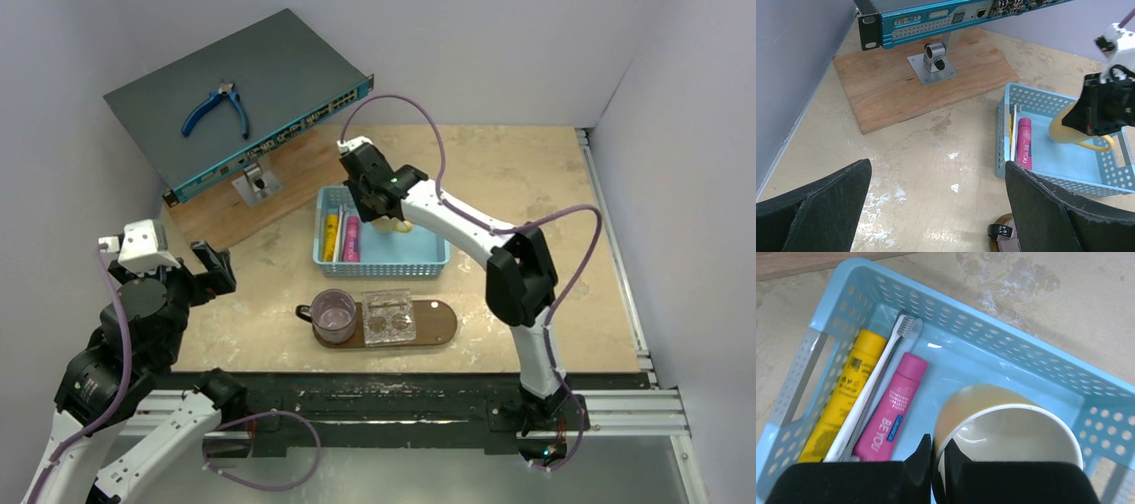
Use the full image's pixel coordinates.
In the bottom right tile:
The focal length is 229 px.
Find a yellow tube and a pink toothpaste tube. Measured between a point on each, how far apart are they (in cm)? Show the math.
Yellow tube: at (842, 394), depth ≈ 22.5 cm
Pink toothpaste tube: at (886, 409), depth ≈ 23.3 cm
Difference across the image ≈ 4.5 cm
Depth difference = 23.3 - 22.5 = 0.8 cm
Straight-line distance = sqrt(difference across the image^2 + depth difference^2) = sqrt(4.5^2 + 0.8^2) = 4.6 cm
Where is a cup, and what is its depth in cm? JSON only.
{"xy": [968, 398], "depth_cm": 13.7}
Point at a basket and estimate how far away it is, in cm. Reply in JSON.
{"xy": [1031, 352], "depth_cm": 20.2}
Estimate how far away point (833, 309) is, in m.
0.17
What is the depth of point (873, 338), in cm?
22.7
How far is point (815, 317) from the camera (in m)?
0.17
